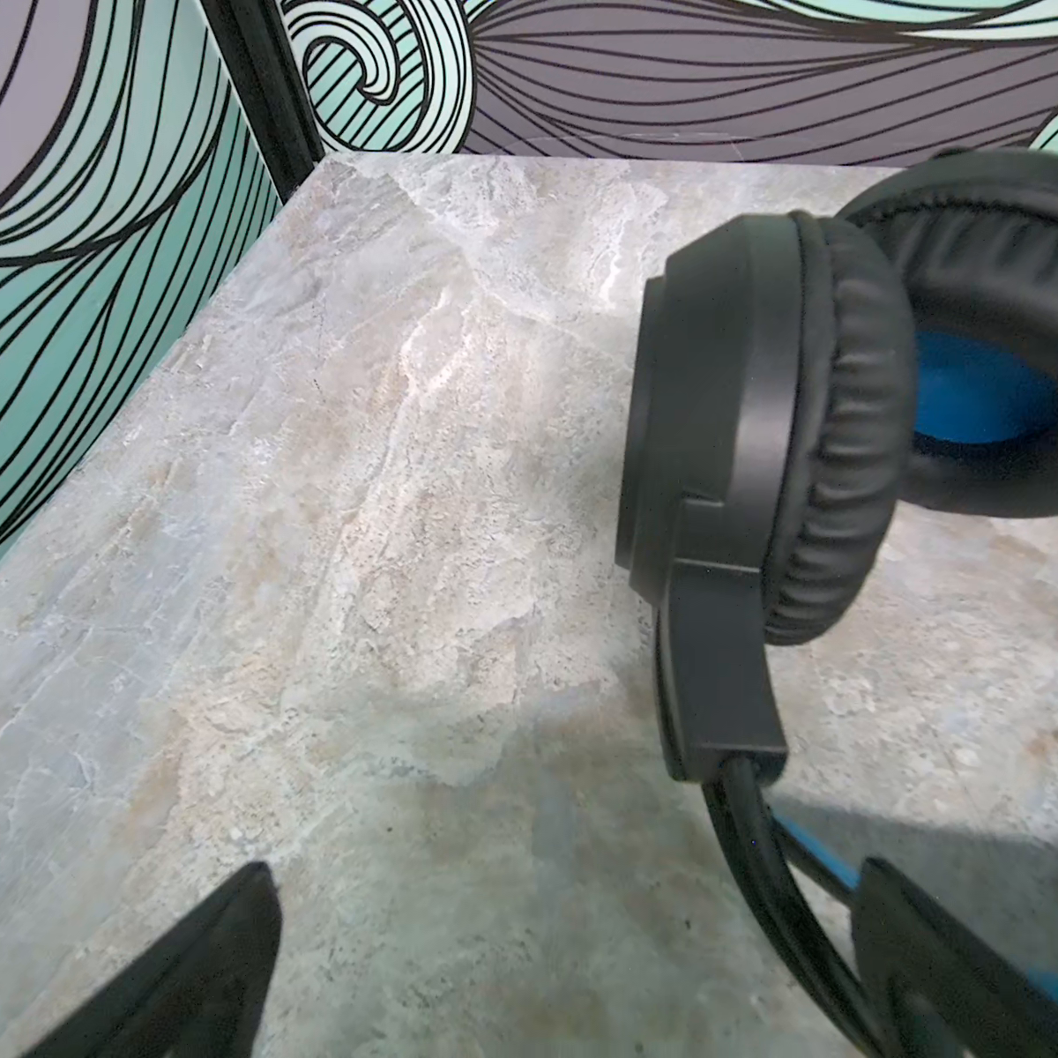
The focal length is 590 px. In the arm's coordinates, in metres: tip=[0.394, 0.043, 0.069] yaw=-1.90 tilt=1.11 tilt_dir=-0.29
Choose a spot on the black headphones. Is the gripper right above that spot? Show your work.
Black headphones: pixel (874, 413)
Spot straight below the gripper: (576, 934)
Gap right in the picture ≈ 0.061 m
Gap up in the picture ≈ 0.068 m
Picture right, in the arm's axes = (cos(yaw), sin(yaw)) = (cos(-1.90), sin(-1.90)) = (-0.323, -0.946)
Picture up, in the arm's axes = (-sin(yaw), cos(yaw)) = (0.946, -0.323)
Move = gap right * picture right + gap up * picture up = 0.061 * (-0.323, -0.946) + 0.068 * (0.946, -0.323) = (0.045, -0.080) m
Goal = tip + move = (0.394, 0.043) + (0.045, -0.080) = (0.439, -0.037) m
Length of the move = sqrt(0.045^2 + (-0.080)^2) = 0.092 m
Lined up (within 0.02 m)? 0.092 >= 0.02, so no
